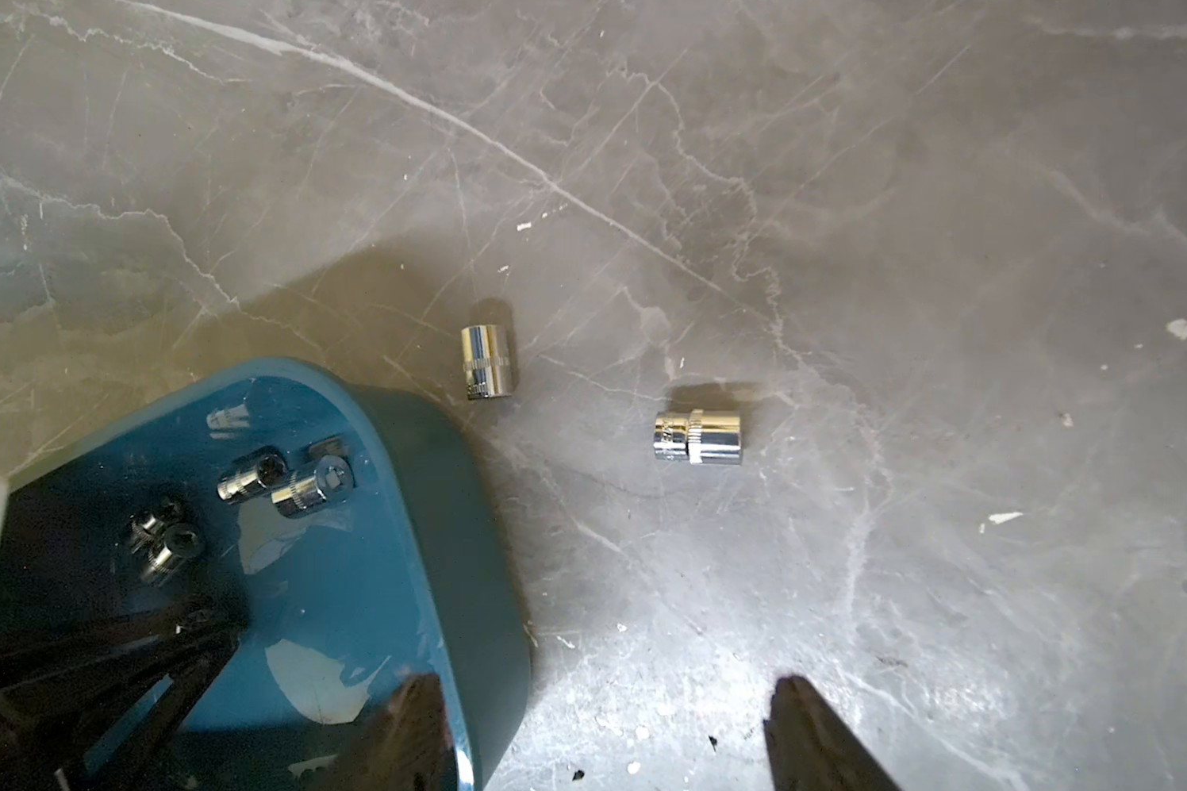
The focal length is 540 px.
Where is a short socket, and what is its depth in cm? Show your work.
Location: (703, 435)
Edge pixels: (653, 437), (740, 435)
Apparent size = √((740 - 653)² + (437 - 435)²) = 87 px
Physical size ≈ 2.8 cm
Depth = focal length × physical size / apparent size = 540 × 2.8 / 87 = 17.4 cm
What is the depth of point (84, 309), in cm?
29.2
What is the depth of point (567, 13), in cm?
20.5
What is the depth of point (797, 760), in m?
0.084
